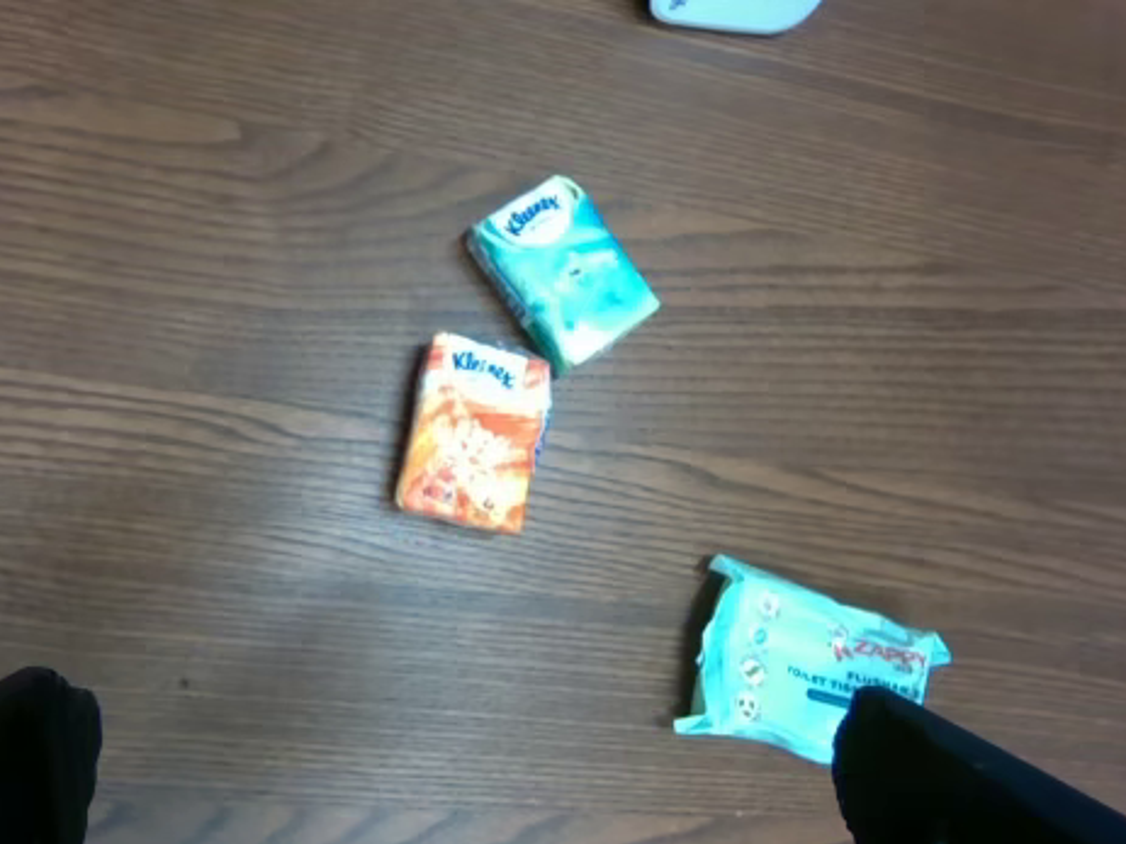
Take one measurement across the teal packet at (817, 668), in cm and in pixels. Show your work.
Actual size ≈ 6.9 cm
Edges: (798, 753), (833, 599)
Apparent size = sqrt((833 - 798)^2 + (753 - 599)^2) = 158 px
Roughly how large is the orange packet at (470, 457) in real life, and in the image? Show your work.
Actual size ≈ 7.1 cm
Edges: (457, 520), (494, 349)
Apparent size = sqrt((494 - 457)^2 + (520 - 349)^2) = 175 px
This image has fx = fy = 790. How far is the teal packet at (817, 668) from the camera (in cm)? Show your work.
Distance from the camera = focal length * actual size / apparent size = 790 * 6.9 / 158 = 34.5 cm
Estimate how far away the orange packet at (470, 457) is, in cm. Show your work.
Distance from the camera = focal length * actual size / apparent size = 790 * 7.1 / 175 = 32.1 cm
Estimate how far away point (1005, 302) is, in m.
0.426
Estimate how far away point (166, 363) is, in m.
0.323
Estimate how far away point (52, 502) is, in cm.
30.7
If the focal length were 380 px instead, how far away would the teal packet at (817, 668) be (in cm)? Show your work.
Distance from the camera = focal length * actual size / apparent size = 380 * 6.9 / 158 = 16.6 cm
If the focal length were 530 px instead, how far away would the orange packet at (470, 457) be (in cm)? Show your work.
Distance from the camera = focal length * actual size / apparent size = 530 * 7.1 / 175 = 21.5 cm
